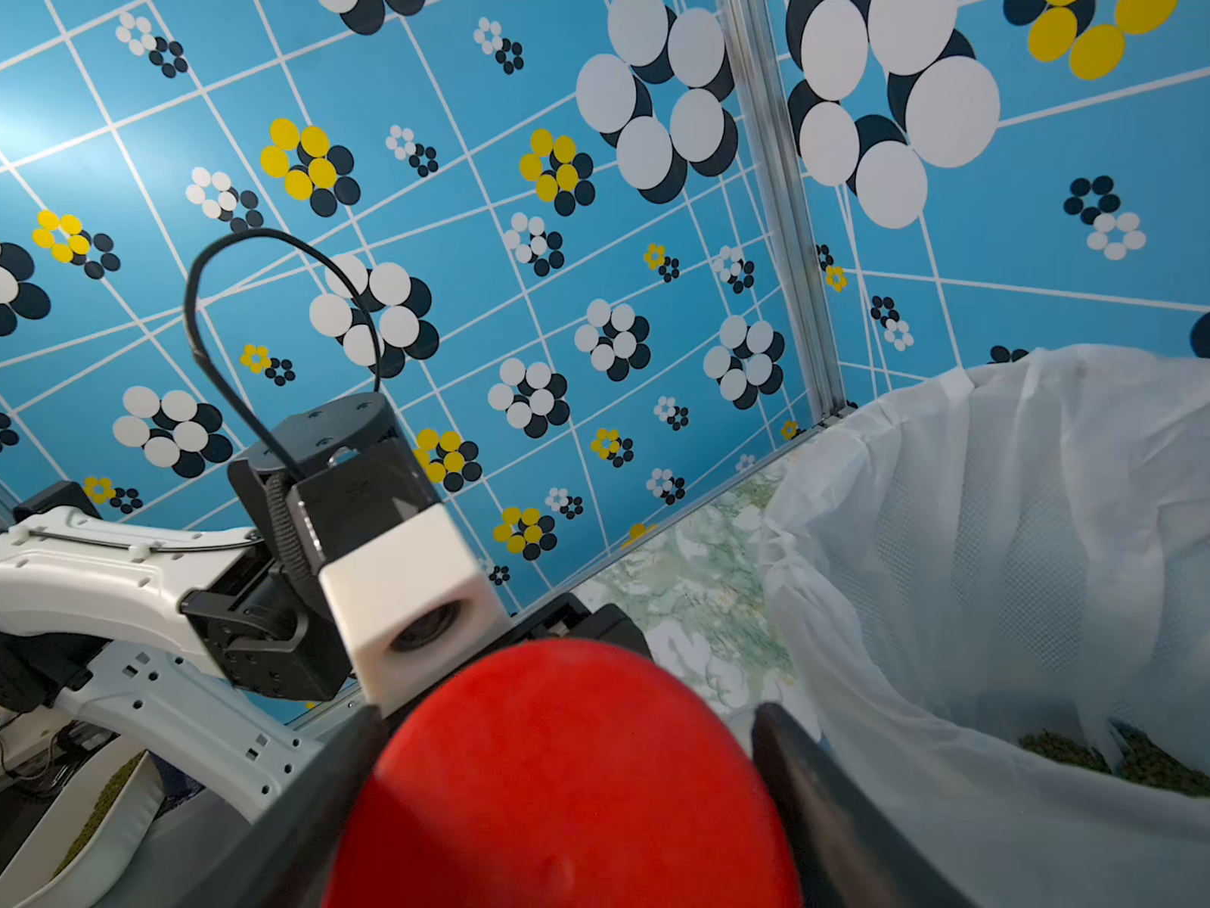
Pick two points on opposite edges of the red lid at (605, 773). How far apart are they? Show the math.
Real span ≈ 5.6 cm
Endpoints: (373, 773), (756, 773)
Span in pixels = 756 - 373 = 383 px
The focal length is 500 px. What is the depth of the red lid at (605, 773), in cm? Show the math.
Depth = focal length × real span / span in pixels = 500 × 5.6 / 383 = 7.3 cm
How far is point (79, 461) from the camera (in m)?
0.572
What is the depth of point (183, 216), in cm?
53.1
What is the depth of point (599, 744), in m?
0.073
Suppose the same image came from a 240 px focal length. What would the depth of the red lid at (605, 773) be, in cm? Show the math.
Depth = focal length × real span / span in pixels = 240 × 5.6 / 383 = 3.5 cm
